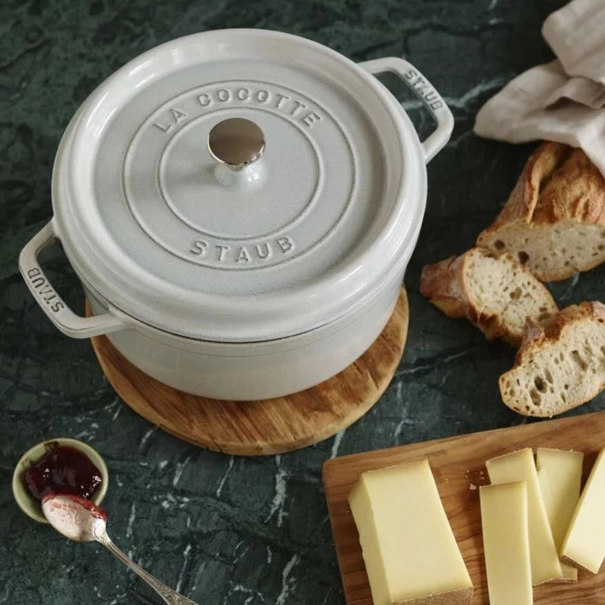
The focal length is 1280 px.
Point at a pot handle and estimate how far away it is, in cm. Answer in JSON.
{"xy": [53, 297], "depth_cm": 79.9}
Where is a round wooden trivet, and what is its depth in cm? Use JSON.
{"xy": [262, 414], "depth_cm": 88.4}
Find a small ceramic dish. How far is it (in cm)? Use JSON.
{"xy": [35, 458], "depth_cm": 85.5}
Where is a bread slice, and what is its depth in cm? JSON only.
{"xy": [489, 293], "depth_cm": 92.4}
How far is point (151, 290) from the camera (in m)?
0.761
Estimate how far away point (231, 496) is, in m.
0.879
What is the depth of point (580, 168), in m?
0.926
